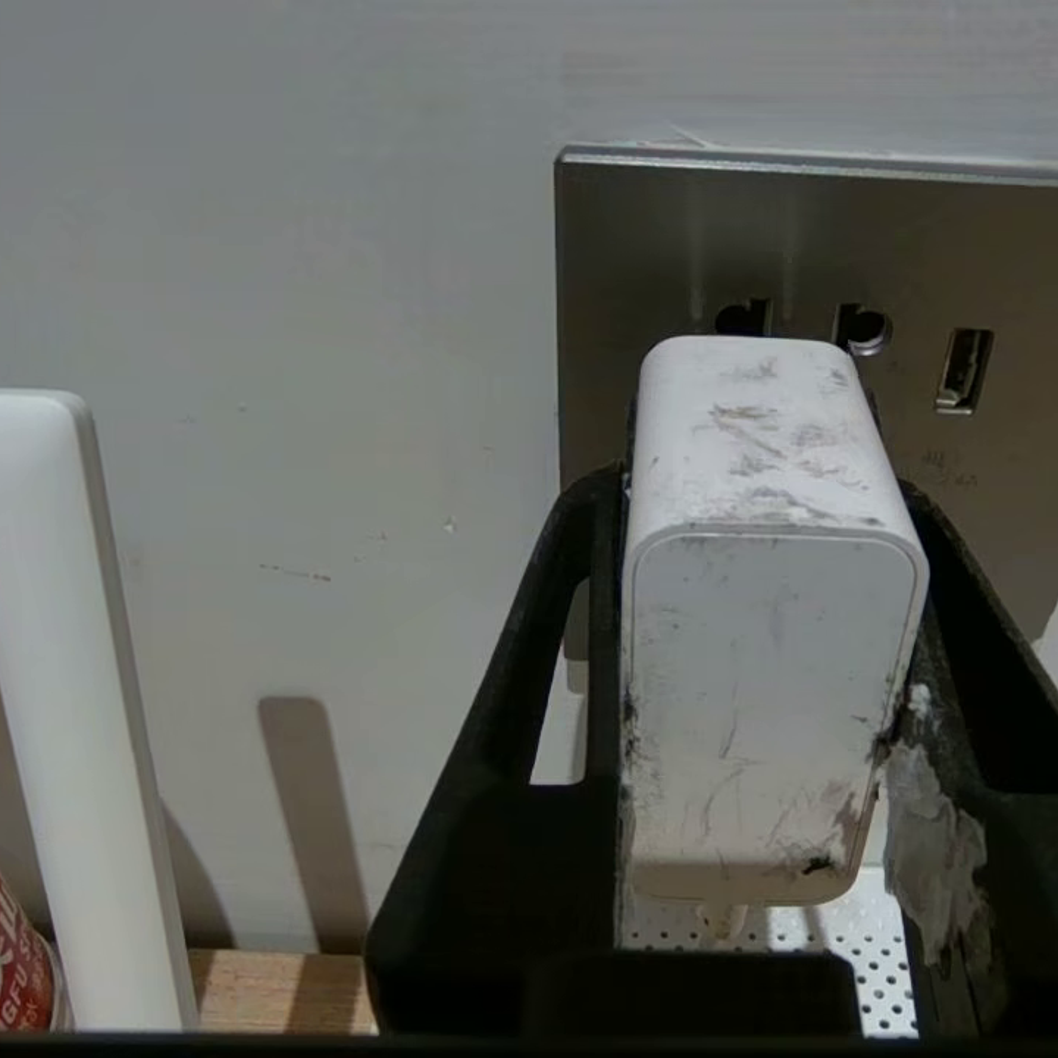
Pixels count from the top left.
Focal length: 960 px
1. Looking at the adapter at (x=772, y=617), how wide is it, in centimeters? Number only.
3.1
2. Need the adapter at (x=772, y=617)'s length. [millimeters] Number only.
73
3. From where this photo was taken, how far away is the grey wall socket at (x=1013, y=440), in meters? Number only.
0.147
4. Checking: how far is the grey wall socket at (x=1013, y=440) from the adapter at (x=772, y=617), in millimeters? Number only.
69
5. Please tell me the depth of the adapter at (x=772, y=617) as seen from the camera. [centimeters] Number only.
9.8
